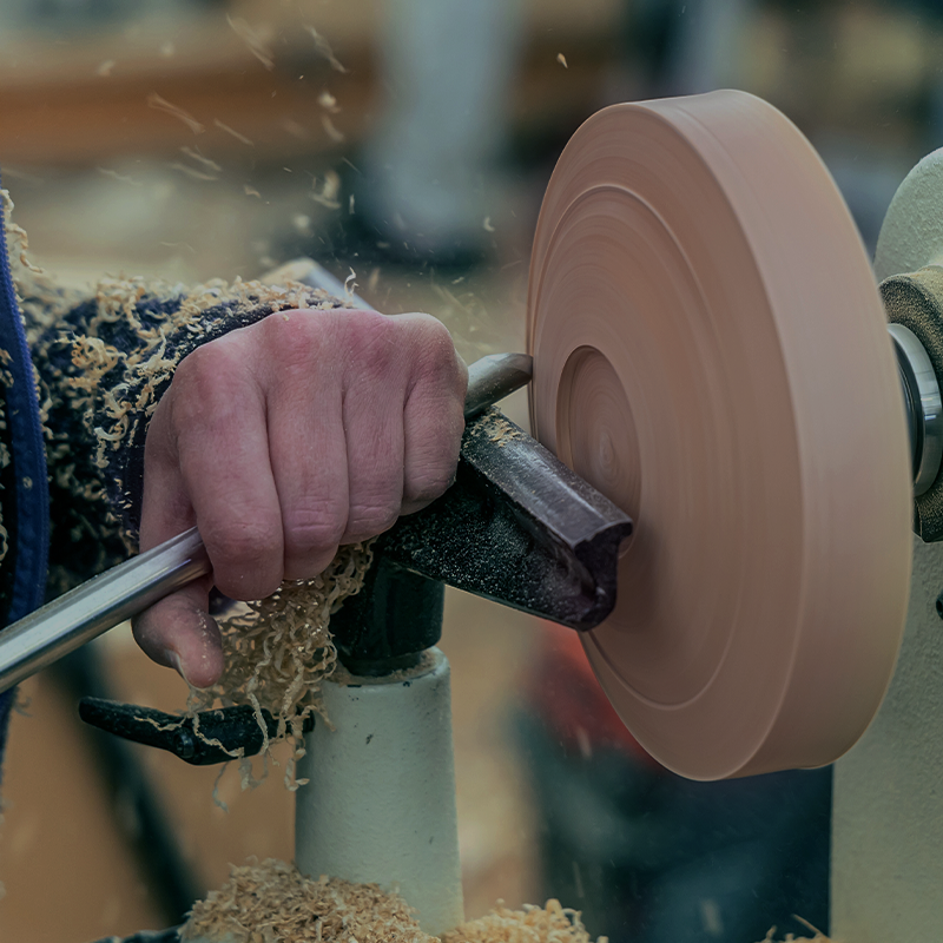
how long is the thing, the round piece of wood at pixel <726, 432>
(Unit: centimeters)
18.6 centimeters.
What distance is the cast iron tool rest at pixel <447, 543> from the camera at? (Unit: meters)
0.431 meters.
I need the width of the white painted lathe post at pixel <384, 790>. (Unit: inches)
2.1 inches.
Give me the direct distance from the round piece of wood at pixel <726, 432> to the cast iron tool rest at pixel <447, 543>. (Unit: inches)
4.2 inches.
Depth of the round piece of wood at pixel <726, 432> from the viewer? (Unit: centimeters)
36.4 centimeters.
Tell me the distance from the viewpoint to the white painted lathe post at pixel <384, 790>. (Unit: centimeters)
46.5 centimeters.
